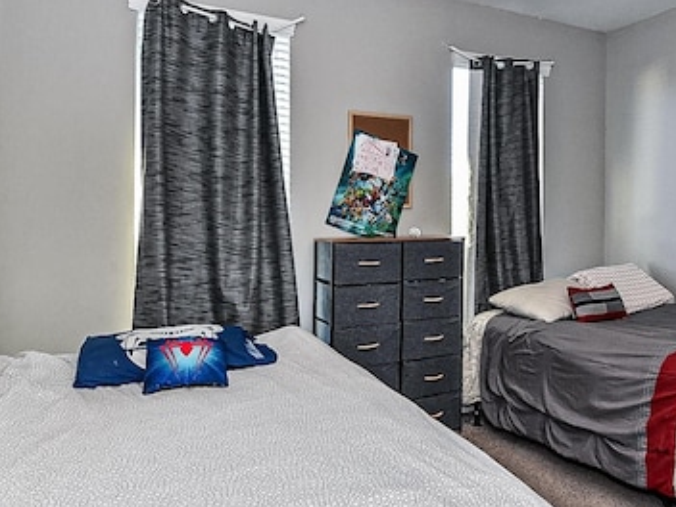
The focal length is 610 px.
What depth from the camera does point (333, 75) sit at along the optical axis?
3.46 metres

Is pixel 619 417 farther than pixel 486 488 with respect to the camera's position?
Yes

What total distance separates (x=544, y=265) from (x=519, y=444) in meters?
1.35

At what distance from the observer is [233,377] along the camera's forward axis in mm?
2275

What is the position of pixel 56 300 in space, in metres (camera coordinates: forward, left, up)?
(2.99, 1.26, -0.21)

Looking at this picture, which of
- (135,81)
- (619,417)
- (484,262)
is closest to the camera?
(619,417)

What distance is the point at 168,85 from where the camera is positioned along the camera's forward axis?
304cm

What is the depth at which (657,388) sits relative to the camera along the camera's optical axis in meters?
2.36

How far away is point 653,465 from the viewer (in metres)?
2.33

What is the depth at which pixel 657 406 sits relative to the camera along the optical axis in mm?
2344

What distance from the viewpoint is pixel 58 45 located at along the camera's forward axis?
296cm

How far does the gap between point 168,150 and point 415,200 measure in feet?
4.77

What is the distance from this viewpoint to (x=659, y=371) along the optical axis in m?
2.38

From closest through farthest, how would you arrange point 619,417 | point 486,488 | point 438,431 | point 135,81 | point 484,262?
1. point 486,488
2. point 438,431
3. point 619,417
4. point 135,81
5. point 484,262

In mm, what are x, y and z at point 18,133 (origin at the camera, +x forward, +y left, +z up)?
(2917, 1397, 539)

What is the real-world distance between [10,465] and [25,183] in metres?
1.74

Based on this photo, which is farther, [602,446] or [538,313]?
[538,313]

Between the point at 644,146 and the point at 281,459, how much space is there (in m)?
3.58

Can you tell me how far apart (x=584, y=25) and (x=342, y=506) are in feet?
13.2

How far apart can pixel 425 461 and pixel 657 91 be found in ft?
11.5

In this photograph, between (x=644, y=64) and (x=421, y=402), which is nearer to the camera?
(x=421, y=402)

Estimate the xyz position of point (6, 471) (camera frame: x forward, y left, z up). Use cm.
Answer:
(149, 73, -49)

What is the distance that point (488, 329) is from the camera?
11.7 ft
